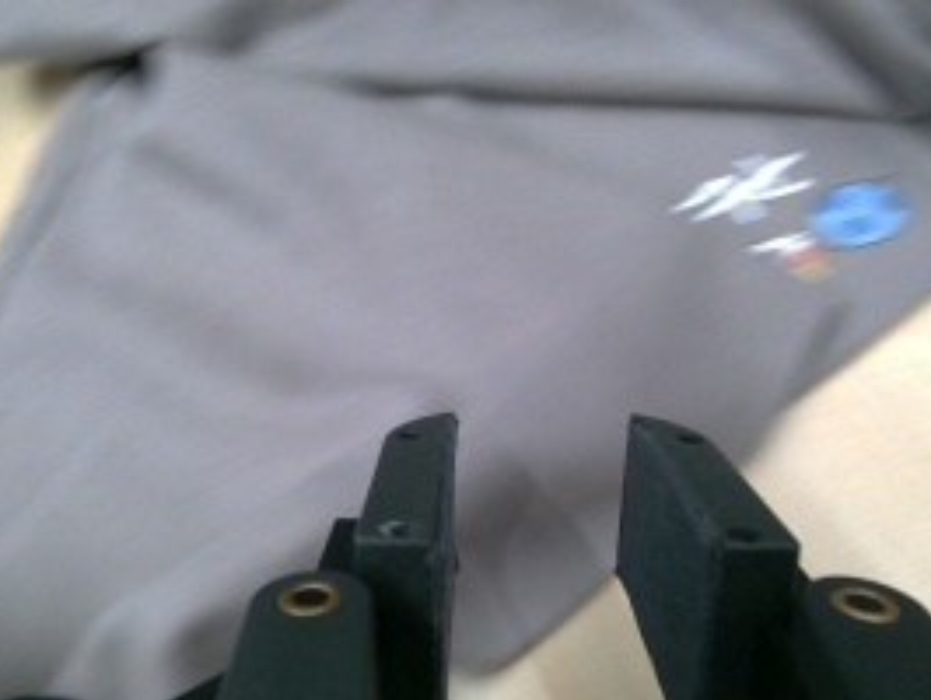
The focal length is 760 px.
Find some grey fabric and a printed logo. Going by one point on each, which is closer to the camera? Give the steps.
Grey fabric: at (348, 236), depth ≈ 19.6 cm
Printed logo: at (859, 215), depth ≈ 17.5 cm
Compare the depths: 17.5 < 19.6
Closer: printed logo
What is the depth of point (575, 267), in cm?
18.1
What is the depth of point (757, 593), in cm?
6.8
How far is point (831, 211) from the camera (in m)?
0.177
